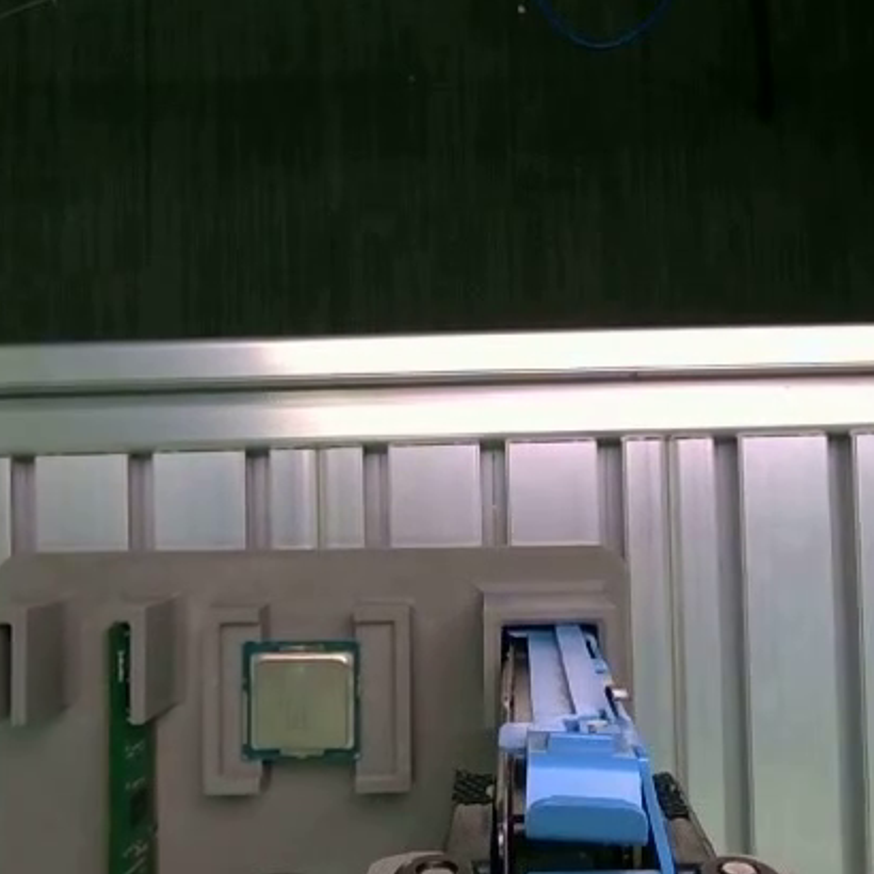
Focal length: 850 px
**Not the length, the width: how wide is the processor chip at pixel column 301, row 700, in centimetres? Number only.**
3.6

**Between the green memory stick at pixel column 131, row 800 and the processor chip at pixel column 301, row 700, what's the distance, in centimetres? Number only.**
6.0

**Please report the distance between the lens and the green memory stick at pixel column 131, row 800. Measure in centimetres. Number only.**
25.6

